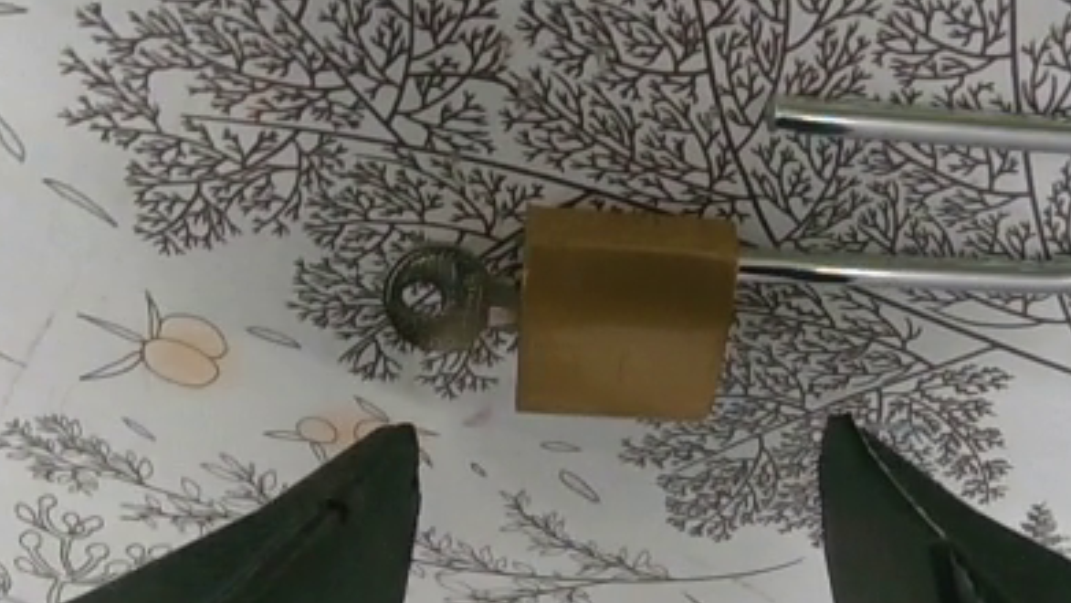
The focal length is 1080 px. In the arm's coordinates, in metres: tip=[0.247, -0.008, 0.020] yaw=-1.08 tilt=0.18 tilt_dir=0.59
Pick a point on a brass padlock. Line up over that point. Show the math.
Brass padlock: pixel (623, 308)
Where the gripper would land: (620, 390)
Offset right in the image ≈ 0.001 m
Offset up in the image ≈ 0.025 m
Image right, in the arm's axes = (cos(yaw), sin(yaw)) = (cos(-1.08), sin(-1.08)) = (0.471, -0.882)
Image up, in the arm's axes = (-sin(yaw), cos(yaw)) = (0.882, 0.471)
Move = offset right × image right + offset up × image up = 0.001 × (0.471, -0.882) + 0.025 × (0.882, 0.471) = (0.023, 0.011) m
Goal = tip + move = (0.247, -0.008) + (0.023, 0.011) = (0.270, 0.003) m
Length of the move = √(0.023² + 0.011²) = 0.025 m
Lined up before the move (within 0.02 m)? 0.025 ≥ 0.02, so no
